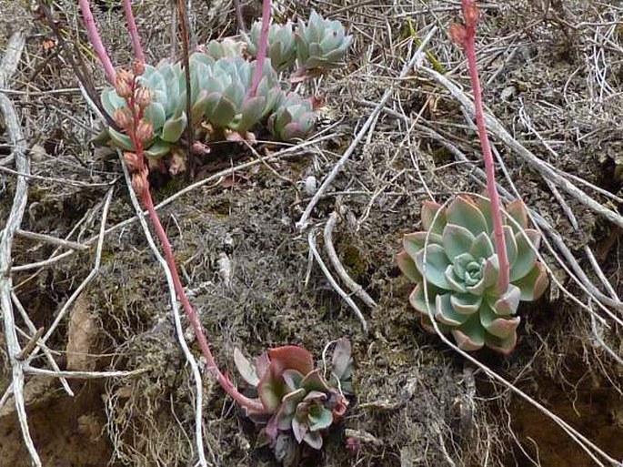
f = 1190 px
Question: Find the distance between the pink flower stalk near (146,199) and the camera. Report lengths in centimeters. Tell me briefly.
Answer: Looks like 77.2 cm.

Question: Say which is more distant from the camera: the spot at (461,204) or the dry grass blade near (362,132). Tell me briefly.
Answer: Probably the dry grass blade near (362,132).

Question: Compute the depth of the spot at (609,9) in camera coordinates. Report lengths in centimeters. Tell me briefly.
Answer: 119.6 cm from the camera.

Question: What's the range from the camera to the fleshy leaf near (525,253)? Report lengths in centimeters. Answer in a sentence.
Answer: It's about 88.2 cm away.

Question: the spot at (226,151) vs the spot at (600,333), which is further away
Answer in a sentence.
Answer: It would be the spot at (226,151).

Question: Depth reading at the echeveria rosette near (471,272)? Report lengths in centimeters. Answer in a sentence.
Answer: It's about 88.4 cm away.

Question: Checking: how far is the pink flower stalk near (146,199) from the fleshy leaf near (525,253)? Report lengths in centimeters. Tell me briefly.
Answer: About 29.0 cm apart.

